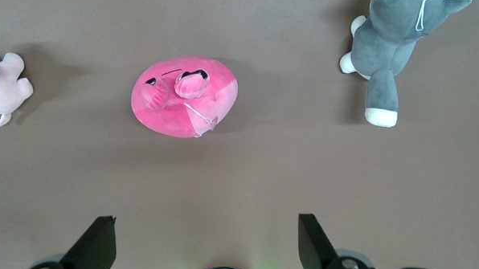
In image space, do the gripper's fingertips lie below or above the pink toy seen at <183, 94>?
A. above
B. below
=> B.
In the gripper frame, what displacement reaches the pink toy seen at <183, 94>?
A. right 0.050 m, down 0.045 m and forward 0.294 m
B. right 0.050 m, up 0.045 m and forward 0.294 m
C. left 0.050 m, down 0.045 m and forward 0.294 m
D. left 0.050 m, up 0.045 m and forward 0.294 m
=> D.
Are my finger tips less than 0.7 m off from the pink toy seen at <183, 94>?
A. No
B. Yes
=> B.
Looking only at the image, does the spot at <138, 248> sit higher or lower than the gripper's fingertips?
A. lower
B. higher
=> A.
